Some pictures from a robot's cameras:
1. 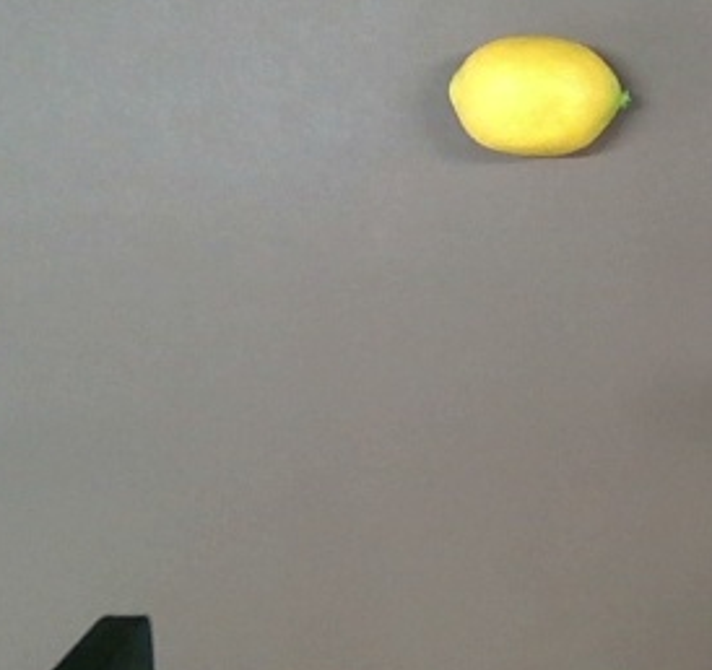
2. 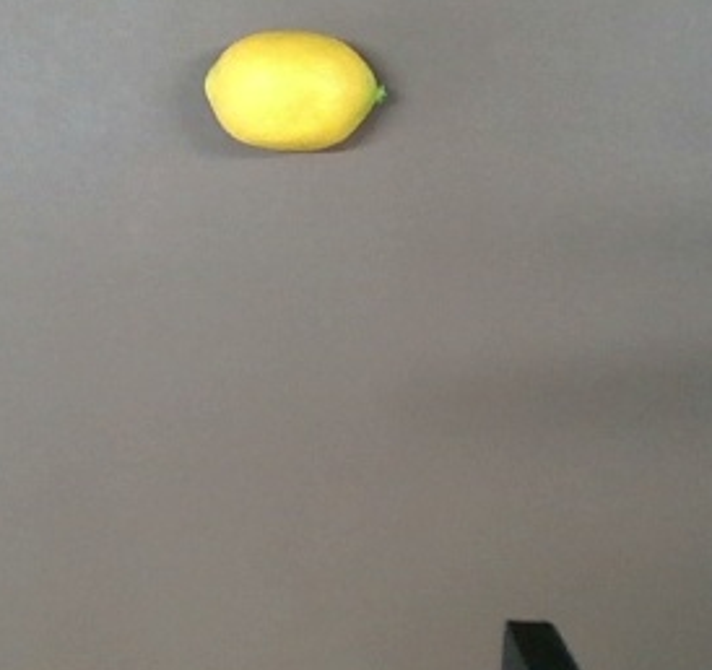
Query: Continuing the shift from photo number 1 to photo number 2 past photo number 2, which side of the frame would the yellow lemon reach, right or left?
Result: left
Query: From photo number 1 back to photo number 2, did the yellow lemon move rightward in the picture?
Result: no
